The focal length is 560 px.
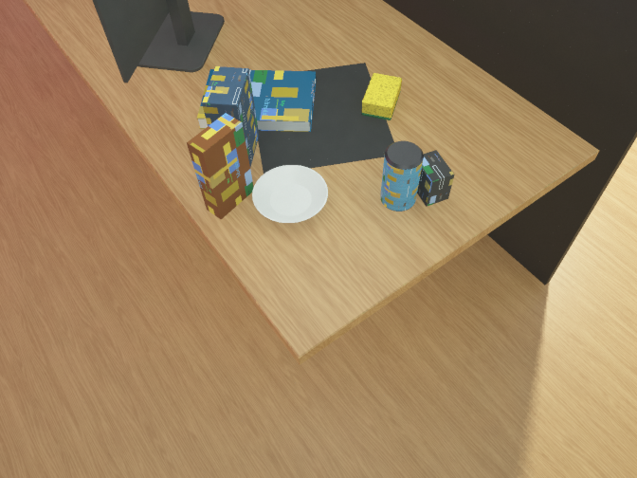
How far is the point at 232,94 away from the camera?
97.4 centimetres

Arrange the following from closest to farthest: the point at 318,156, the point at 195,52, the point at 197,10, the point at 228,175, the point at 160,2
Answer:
the point at 228,175, the point at 318,156, the point at 160,2, the point at 195,52, the point at 197,10

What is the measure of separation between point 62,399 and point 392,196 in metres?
1.070

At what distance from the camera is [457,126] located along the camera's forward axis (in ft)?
3.786

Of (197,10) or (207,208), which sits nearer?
(207,208)

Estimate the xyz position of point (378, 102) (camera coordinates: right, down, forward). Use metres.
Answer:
(0.124, -0.279, 1.146)

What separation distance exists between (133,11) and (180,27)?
189 mm

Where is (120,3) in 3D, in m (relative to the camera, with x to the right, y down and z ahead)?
(-0.370, -0.441, 1.050)

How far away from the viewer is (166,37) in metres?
1.338

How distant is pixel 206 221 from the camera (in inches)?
40.43

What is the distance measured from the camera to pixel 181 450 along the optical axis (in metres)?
1.399

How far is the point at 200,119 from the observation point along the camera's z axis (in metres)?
1.150

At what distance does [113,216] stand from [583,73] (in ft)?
4.676

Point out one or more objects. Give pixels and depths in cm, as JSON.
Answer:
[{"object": "box", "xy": [434, 179], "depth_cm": 98.0}, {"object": "monitor", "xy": [169, 45], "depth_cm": 131.9}, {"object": "plate", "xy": [290, 193], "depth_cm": 105.5}, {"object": "sponge", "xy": [381, 96], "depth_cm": 115.7}]

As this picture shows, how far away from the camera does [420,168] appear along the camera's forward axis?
0.951 meters

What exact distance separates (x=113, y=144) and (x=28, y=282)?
1.941 feet

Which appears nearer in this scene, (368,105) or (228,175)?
(228,175)

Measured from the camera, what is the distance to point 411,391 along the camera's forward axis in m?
1.472
